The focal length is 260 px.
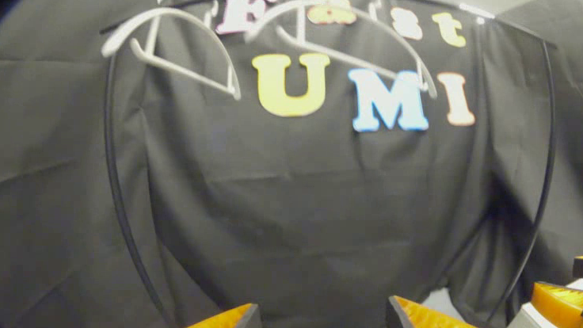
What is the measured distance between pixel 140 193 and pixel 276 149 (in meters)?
0.568

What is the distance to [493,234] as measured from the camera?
100.5cm

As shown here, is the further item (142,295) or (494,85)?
(494,85)

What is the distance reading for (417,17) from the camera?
3.290 ft

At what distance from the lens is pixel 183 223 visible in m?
0.925

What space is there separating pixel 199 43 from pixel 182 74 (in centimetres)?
20.3

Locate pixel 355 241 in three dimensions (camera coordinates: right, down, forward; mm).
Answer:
(264, 367, 989)

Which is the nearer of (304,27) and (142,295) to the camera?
(142,295)

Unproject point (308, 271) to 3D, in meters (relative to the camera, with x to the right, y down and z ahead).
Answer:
(0.065, 0.511, 0.975)

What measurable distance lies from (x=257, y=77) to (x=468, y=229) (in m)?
1.363

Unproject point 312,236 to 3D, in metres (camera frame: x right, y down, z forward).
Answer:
(0.081, 0.330, 0.975)

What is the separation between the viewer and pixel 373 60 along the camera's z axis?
40.00 inches

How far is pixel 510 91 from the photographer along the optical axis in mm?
878

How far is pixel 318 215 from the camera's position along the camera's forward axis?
0.979 m

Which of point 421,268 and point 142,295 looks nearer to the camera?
point 142,295

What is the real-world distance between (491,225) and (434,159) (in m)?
0.612

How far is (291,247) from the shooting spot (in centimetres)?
97.0

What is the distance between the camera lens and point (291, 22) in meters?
1.002

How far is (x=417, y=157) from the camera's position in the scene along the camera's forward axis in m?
1.007

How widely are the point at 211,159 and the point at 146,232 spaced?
1.359ft

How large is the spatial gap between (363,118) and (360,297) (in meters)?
0.910
